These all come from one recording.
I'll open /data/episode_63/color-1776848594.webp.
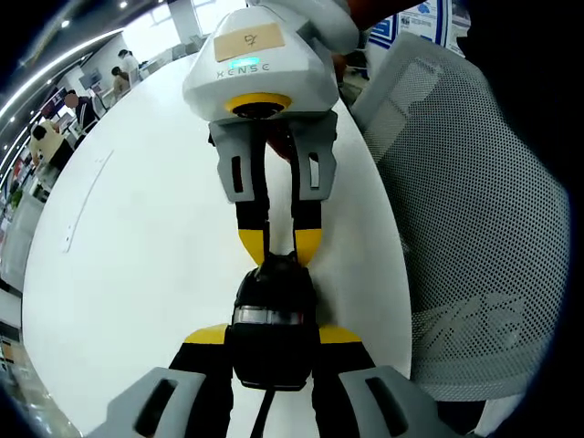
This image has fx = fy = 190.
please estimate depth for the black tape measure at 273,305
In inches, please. 3.5 inches.
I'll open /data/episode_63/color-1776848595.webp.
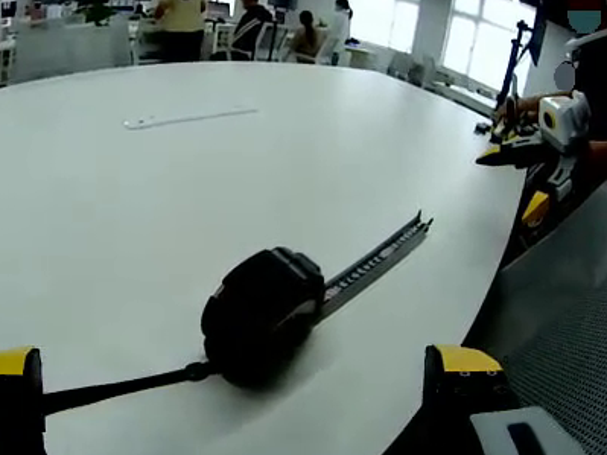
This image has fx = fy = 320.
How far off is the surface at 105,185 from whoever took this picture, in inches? 13.6 inches.
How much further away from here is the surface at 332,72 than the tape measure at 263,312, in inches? 47.0 inches.
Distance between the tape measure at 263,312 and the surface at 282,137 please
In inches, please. 17.8 inches.
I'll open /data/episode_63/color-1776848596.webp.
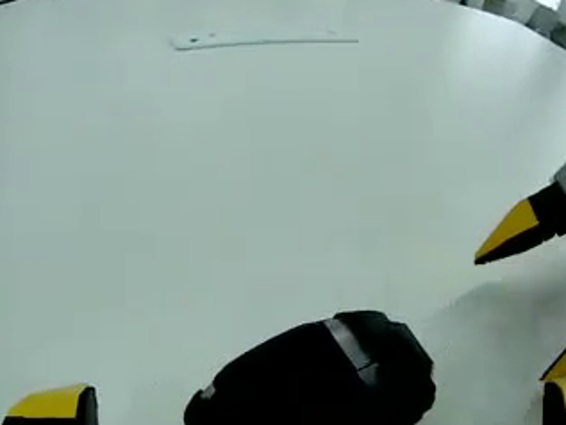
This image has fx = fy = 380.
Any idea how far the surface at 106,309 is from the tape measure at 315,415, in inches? 5.8 inches.
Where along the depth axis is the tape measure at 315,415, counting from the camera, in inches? 3.3 inches.
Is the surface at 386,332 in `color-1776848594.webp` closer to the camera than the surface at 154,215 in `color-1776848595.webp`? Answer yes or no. Yes.
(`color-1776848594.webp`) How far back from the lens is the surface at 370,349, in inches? 5.6 inches.
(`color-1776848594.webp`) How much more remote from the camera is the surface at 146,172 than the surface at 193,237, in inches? 2.8 inches.
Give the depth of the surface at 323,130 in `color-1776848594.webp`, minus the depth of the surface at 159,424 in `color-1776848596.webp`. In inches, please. -1.4 inches.
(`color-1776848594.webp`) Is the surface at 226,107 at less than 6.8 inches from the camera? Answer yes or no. Yes.
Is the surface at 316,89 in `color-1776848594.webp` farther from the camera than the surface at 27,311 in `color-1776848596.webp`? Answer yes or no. No.
